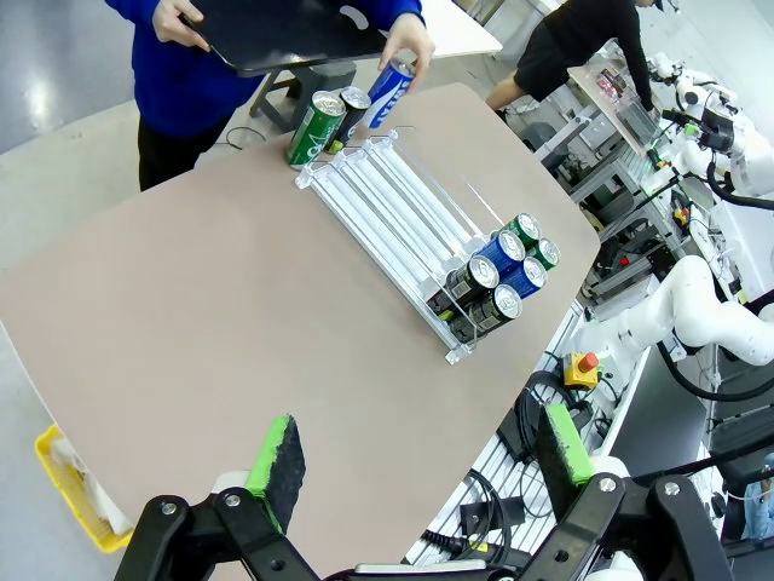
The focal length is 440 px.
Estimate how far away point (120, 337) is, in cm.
44.6
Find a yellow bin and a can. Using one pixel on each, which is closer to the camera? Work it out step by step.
Yellow bin: pixel (65, 477), depth ≈ 93.5 cm
Can: pixel (323, 115), depth ≈ 58.7 cm
Depths: 58.7 < 93.5
Closer to the camera: can
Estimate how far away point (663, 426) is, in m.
1.021
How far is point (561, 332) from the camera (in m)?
1.069
